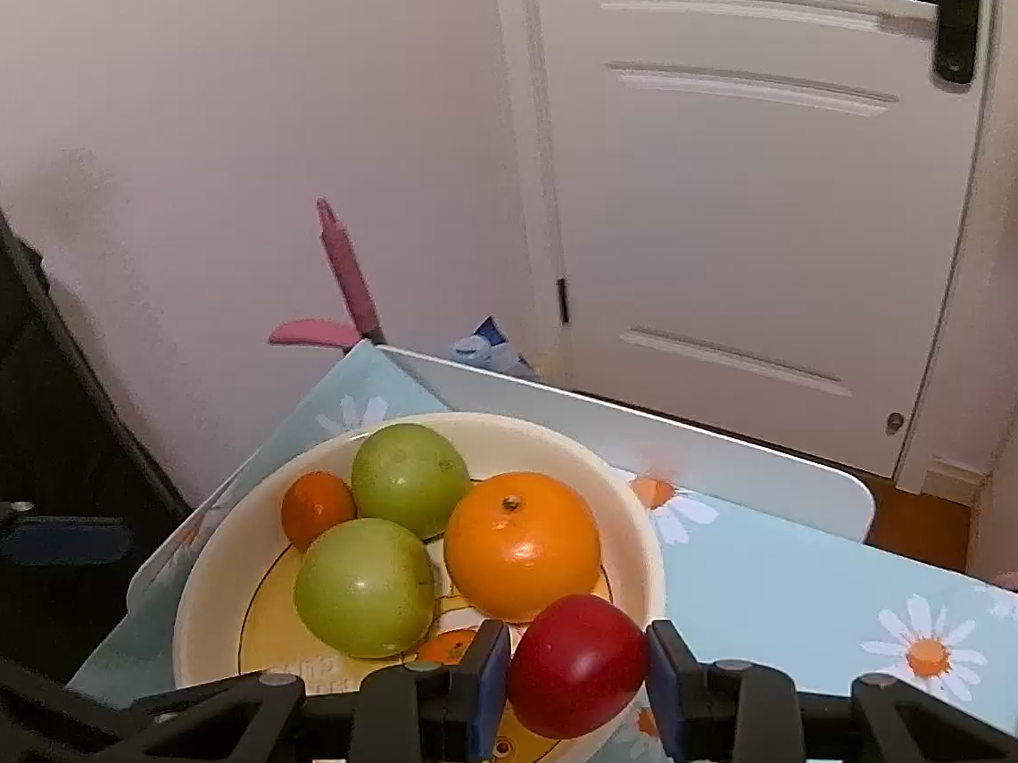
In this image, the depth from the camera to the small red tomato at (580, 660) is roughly 127 millimetres.
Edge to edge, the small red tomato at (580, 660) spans 26 millimetres.
